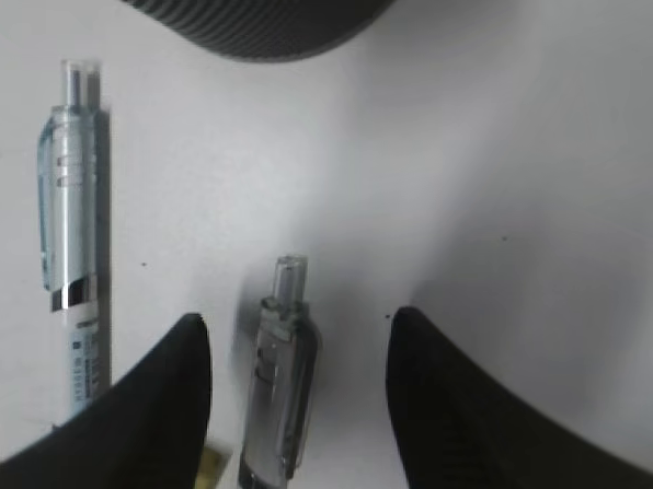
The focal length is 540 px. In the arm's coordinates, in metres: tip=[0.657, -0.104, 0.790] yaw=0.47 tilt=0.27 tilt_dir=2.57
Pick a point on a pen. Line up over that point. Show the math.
Pen: at (277, 383)
Spot straight below the gripper: (301, 348)
Offset right in the image: about -0.005 m
Offset up in the image: about -0.008 m
Image right, in the arm's axes = (cos(yaw), sin(yaw)) = (cos(0.47), sin(0.47)) = (0.892, 0.453)
Image up, in the arm's axes = (-sin(yaw), cos(yaw)) = (-0.453, 0.892)
Move = offset right * image right + offset up * image up = -0.005 * (0.892, 0.453) + (-0.008) * (-0.453, 0.892) = (-0.001, -0.009) m
Target = tip + move = (0.657, -0.104) + (-0.001, -0.009) = (0.656, -0.113) m
Distance to move = sqrt((-0.001)^2 + (-0.009)^2) = 0.009 m
Lined up before the move (within 0.02 m)? 0.009 < 0.02, so yes
